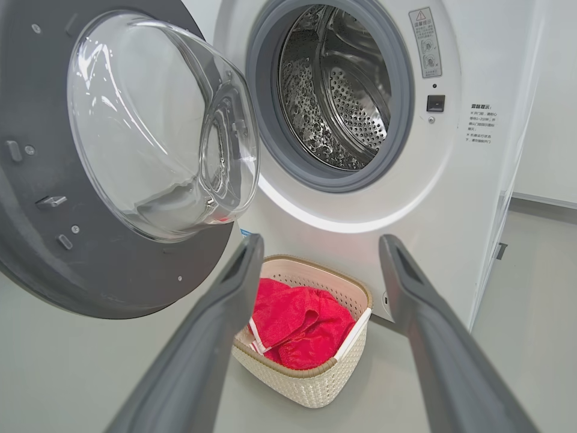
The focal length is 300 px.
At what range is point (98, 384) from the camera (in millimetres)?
606

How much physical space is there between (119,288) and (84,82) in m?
0.19

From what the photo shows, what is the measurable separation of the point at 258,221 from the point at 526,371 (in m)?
0.60

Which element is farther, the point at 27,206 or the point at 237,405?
the point at 237,405

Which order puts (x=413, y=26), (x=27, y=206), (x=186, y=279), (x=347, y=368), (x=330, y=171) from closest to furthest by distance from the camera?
(x=27, y=206) → (x=413, y=26) → (x=186, y=279) → (x=347, y=368) → (x=330, y=171)

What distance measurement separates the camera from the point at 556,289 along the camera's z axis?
24.48 inches

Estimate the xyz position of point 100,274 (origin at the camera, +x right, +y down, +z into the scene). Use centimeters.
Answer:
(-17.4, 5.4, 28.4)

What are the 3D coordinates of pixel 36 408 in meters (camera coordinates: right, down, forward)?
(-0.487, 0.371, 0.578)

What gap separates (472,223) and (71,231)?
448 millimetres

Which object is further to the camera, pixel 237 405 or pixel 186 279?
pixel 237 405

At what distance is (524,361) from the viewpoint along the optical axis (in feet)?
1.65

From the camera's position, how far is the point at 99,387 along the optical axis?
1.964 feet

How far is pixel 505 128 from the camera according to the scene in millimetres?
308

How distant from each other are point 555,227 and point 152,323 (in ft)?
3.71

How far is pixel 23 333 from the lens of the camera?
769 mm

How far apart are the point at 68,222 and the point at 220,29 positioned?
42.3 cm

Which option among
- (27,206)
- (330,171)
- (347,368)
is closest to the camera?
(27,206)

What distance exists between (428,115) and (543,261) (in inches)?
24.52

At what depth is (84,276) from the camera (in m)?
0.27

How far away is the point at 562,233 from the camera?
0.78 m

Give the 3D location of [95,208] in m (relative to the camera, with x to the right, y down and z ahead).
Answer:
(-0.174, -0.007, 0.277)

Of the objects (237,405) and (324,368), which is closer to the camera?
(324,368)

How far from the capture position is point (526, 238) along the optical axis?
30.80 inches
